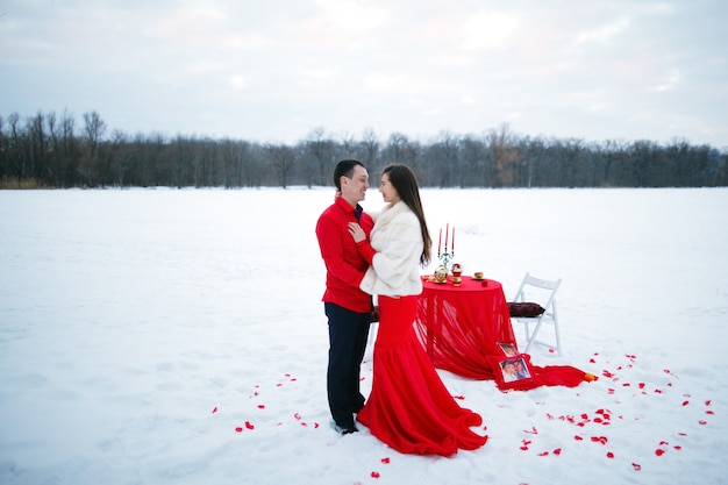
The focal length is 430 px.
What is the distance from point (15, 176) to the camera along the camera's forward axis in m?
50.8

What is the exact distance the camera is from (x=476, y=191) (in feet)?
186

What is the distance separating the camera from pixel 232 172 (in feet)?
231

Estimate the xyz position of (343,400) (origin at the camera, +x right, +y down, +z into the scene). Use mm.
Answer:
(-161, 1249, 3426)

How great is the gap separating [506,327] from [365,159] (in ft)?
241

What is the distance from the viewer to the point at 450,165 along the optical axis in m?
75.6

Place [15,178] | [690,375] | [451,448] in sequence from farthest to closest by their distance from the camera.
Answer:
[15,178]
[690,375]
[451,448]

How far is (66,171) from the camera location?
54.7 m

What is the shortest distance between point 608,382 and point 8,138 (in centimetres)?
7009

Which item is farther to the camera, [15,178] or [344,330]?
[15,178]

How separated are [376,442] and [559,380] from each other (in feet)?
7.09

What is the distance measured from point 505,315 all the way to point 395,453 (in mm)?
2079

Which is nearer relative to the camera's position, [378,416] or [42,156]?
[378,416]

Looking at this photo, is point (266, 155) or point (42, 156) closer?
point (42, 156)

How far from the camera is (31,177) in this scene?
52.5 meters

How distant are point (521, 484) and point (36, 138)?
70.3 m

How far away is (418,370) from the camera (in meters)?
3.39

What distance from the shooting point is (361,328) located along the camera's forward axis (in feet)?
11.3

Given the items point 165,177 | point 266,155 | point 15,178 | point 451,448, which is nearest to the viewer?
point 451,448

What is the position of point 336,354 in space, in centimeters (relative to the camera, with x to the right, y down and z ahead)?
(-21, 86, 335)

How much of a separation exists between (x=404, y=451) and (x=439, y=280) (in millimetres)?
1993

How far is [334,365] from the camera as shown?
11.1 feet

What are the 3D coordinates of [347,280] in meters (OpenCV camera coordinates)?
(-0.12, 0.27, 3.08)
